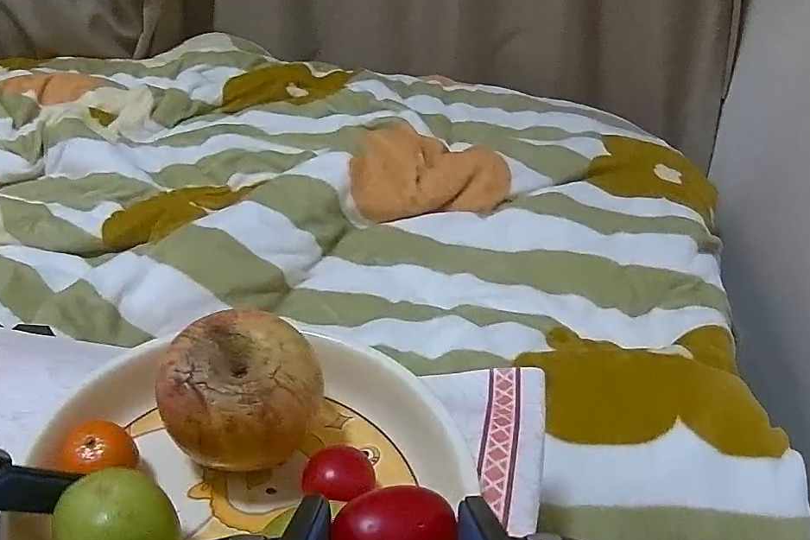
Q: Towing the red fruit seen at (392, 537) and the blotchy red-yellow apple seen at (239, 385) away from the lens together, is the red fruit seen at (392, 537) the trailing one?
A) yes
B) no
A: A
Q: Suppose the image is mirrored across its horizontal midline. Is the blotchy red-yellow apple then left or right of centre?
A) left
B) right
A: A
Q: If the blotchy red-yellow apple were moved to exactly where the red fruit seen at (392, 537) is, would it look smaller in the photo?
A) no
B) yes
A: A
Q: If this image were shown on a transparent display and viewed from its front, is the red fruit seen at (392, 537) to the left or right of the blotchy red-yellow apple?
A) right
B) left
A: A
